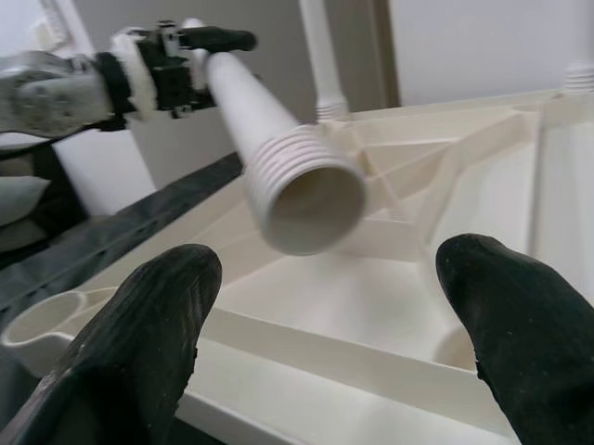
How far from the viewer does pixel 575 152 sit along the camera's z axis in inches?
12.69

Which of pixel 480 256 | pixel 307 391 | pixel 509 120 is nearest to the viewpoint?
pixel 480 256

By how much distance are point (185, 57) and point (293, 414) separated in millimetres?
263

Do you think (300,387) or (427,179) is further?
(427,179)

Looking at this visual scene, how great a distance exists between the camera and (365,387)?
0.546ft

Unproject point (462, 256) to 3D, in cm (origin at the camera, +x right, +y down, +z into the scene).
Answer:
(3.9, 0.9, 8.9)

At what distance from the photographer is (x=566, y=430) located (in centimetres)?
6.0

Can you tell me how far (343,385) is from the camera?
0.17 meters

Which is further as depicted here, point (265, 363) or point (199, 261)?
point (265, 363)

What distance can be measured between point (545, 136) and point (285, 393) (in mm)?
344

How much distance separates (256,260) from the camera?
27.4cm

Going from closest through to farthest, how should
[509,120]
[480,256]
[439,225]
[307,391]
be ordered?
[480,256] → [307,391] → [439,225] → [509,120]

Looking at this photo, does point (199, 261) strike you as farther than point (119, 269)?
No

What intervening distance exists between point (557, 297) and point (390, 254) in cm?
18.4

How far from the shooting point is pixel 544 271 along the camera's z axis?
0.07 meters

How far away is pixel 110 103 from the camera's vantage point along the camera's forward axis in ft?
0.93

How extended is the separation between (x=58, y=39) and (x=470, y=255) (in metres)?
1.11

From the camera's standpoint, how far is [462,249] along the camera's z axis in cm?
9.0

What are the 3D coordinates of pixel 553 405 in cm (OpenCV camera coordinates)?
(4.1, 3.0, 6.0)

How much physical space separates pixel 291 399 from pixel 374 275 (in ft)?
0.32

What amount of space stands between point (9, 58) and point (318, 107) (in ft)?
1.16

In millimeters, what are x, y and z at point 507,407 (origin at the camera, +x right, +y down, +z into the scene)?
(41, 37, 73)

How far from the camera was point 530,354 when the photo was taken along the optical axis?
6.4cm
